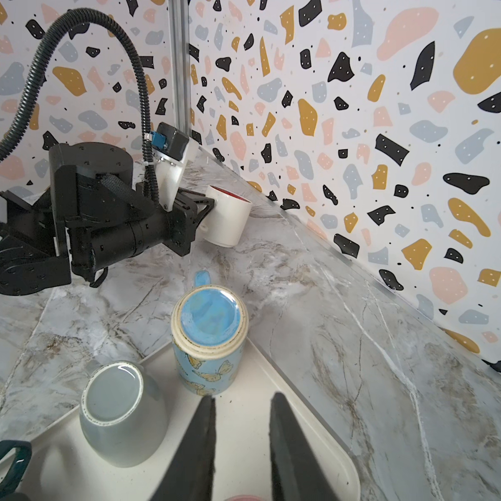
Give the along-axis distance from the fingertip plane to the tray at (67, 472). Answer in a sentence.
The forward offset of the tray from the gripper's fingertips along the tool axis is 101 millimetres.
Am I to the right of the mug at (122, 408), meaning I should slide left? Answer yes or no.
yes
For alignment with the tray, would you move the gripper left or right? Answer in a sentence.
Relative to the end effector, the tray falls on the left.
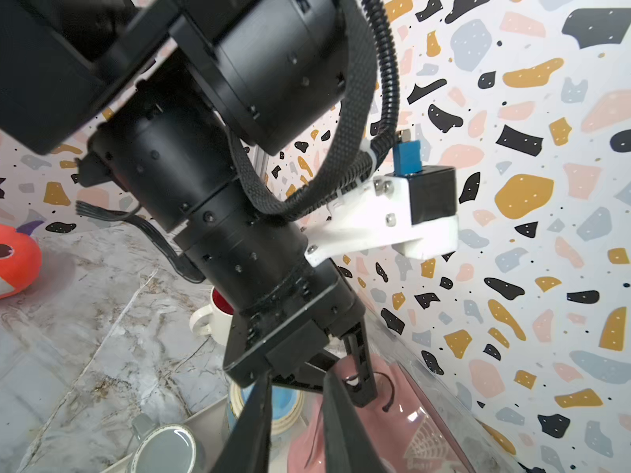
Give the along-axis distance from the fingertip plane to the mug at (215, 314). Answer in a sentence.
The forward offset of the mug at (215, 314) from the gripper's fingertips along the tool axis is 246 millimetres.
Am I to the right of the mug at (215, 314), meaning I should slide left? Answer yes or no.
yes
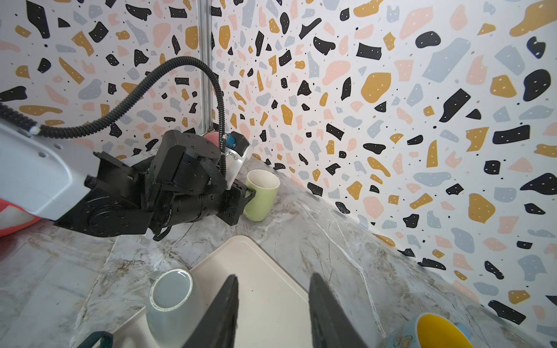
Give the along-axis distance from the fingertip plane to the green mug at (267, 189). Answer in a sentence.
The forward offset of the green mug at (267, 189) from the gripper's fingertips along the tool axis is 318 millimetres.
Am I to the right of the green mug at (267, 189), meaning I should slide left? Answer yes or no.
yes
